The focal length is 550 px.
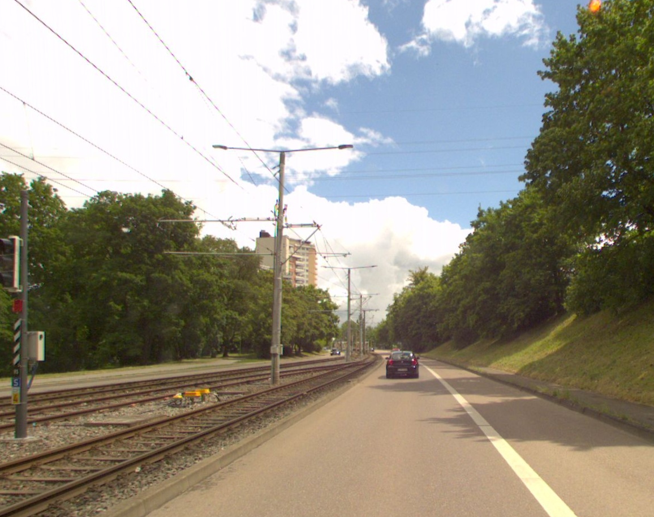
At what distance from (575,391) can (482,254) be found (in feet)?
132

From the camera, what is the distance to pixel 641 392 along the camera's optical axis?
1188 centimetres

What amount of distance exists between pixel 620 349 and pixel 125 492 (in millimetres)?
17323

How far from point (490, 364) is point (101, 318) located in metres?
49.9

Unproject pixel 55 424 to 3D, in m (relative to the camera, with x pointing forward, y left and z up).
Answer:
(12.39, 5.66, -3.56)

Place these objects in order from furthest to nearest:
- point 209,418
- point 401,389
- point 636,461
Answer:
point 401,389 > point 209,418 > point 636,461

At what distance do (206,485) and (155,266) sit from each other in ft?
188

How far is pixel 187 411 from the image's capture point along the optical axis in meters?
14.4

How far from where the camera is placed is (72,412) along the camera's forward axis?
514 inches

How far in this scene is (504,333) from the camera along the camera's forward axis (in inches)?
2114

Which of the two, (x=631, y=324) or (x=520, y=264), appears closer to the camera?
(x=631, y=324)

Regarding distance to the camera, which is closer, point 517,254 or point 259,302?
point 517,254

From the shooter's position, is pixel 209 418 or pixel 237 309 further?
pixel 237 309

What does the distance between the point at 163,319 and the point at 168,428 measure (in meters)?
45.6

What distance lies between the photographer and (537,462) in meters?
6.56

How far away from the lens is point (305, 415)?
1233cm

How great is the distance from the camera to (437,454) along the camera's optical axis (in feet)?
24.4

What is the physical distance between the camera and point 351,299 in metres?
63.4

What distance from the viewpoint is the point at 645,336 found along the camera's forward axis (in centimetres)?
1757

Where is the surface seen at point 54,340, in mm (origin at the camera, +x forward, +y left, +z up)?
(68540, 30587, -9772)

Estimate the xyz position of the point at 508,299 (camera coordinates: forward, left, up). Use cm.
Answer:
(4657, -1626, -347)

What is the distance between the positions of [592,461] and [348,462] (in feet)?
10.7

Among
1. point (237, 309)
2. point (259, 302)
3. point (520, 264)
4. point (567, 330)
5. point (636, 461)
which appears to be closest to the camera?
point (636, 461)
